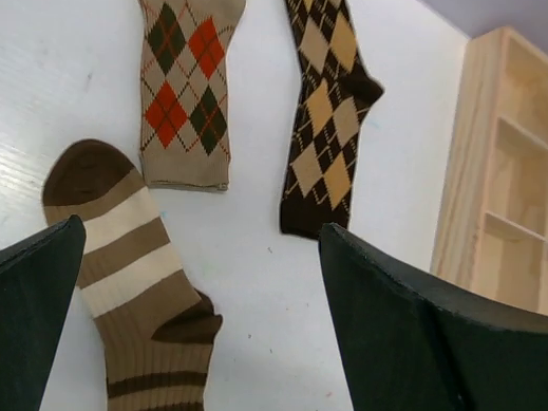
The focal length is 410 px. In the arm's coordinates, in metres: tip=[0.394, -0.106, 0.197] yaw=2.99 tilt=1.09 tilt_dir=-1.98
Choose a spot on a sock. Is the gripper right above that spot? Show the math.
Sock: at (158, 325)
Spot straight below the gripper: (105, 236)
Offset right in the image ≈ 0.044 m
Offset up in the image ≈ -0.067 m
Image right, in the arm's axes = (cos(yaw), sin(yaw)) = (cos(2.99), sin(2.99)) = (-0.989, 0.151)
Image up, in the arm's axes = (-sin(yaw), cos(yaw)) = (-0.151, -0.989)
Move = offset right · image right + offset up · image up = 0.044 · (-0.989, 0.151) + (-0.067) · (-0.151, -0.989) = (-0.033, 0.073) m
New position = tip + move = (0.394, -0.106) + (-0.033, 0.073) = (0.361, -0.033) m
Length of the move = √((-0.033)² + 0.073²) = 0.080 m
Lined up (within 0.02 m)? 0.080 ≥ 0.02, so no
